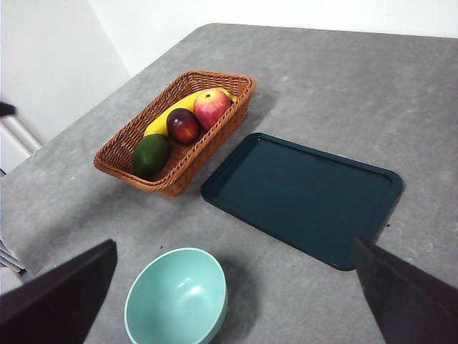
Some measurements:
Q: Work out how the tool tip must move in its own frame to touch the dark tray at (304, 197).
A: 10.0 cm to the right, 13.0 cm down, 31.2 cm forward.
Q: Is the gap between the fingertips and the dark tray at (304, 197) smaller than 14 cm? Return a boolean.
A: False
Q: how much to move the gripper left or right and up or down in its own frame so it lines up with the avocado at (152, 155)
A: 13.9 cm to the left, 10.0 cm down.
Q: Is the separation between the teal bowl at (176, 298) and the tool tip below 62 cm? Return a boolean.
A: True
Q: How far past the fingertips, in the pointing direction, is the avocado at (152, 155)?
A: About 41.0 cm.
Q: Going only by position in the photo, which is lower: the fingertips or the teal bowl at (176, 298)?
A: The teal bowl at (176, 298).
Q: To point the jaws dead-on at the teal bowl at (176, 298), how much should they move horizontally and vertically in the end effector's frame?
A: 7.4 cm to the left, 22.4 cm down.
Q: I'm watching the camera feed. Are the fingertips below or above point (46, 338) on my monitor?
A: Above.
